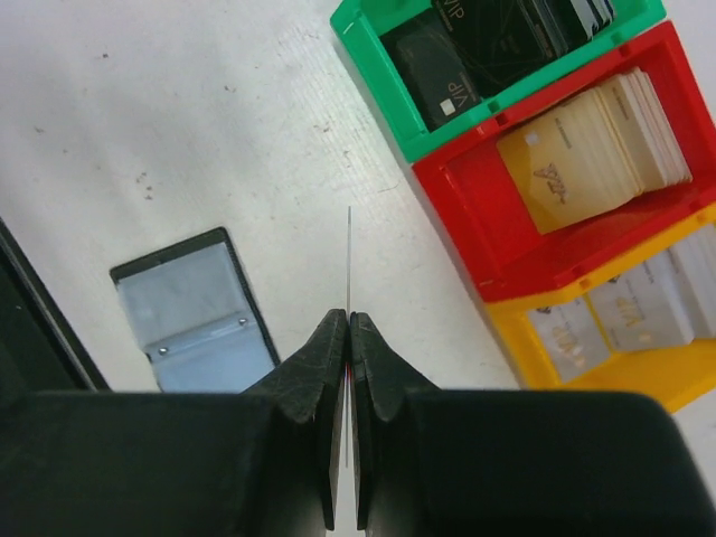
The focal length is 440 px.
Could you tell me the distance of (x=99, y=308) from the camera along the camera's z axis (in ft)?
1.202

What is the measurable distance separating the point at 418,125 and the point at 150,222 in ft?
0.745

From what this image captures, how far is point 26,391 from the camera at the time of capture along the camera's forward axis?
0.372 metres

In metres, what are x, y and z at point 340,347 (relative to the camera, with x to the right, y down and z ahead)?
(-0.004, 0.021, 0.116)

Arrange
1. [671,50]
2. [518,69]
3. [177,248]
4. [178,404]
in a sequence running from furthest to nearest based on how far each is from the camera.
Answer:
[177,248], [518,69], [671,50], [178,404]

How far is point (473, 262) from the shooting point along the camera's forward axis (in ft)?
1.097

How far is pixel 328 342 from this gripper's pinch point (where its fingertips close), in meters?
0.038

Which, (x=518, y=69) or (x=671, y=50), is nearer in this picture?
(x=671, y=50)

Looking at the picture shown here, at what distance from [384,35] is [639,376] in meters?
0.331

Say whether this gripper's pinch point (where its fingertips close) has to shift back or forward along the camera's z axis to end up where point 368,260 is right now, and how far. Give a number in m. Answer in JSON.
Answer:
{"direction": "forward", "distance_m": 0.218}

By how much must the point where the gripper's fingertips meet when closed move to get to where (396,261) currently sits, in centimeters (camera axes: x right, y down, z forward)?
(3.7, -2.3, 21.9)

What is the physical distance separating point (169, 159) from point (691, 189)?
0.388 metres

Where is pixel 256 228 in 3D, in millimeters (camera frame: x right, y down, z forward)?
(-81, -31, 362)

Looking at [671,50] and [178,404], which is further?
[671,50]

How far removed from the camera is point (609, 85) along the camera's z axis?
311 mm

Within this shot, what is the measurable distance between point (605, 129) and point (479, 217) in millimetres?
110

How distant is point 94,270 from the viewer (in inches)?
14.28

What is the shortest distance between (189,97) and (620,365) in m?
0.411

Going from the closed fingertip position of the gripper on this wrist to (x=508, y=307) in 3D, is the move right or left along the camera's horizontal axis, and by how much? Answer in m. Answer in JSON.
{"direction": "right", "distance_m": 0.116}

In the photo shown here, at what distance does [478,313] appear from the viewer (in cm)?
37.5

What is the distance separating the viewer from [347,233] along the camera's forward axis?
36.5 centimetres

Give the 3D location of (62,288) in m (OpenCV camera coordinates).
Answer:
(-0.245, 0.018, 0.364)

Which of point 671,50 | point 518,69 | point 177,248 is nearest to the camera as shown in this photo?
point 671,50

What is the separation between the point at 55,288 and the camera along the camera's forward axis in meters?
0.364

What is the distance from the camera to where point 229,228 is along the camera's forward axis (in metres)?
0.361

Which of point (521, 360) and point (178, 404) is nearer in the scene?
point (178, 404)

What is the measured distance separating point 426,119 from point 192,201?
0.201m
